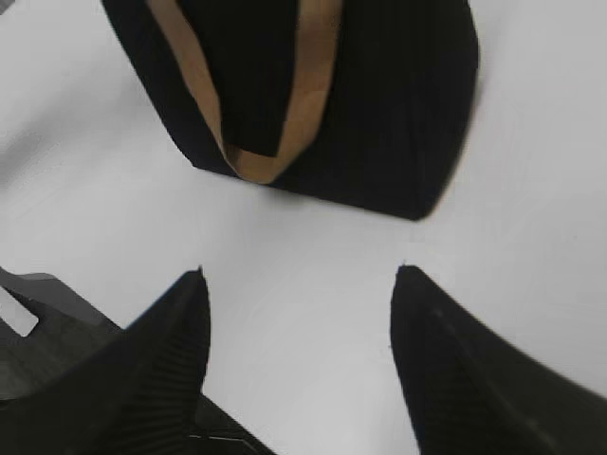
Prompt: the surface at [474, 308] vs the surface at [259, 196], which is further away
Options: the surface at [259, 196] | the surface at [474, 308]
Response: the surface at [259, 196]

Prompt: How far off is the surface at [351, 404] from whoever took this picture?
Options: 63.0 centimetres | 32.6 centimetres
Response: 32.6 centimetres

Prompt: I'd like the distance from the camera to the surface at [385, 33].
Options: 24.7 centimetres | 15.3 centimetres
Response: 24.7 centimetres

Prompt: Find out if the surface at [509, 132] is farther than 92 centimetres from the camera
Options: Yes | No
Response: No

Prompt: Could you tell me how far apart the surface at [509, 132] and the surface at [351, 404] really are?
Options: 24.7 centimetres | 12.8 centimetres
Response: 24.7 centimetres

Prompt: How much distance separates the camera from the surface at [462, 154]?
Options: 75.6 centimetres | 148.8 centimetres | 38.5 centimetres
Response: 38.5 centimetres

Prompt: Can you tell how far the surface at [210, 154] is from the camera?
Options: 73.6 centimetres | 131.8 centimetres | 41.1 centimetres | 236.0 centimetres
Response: 41.1 centimetres

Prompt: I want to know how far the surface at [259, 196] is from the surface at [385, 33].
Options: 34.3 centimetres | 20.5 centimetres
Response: 20.5 centimetres

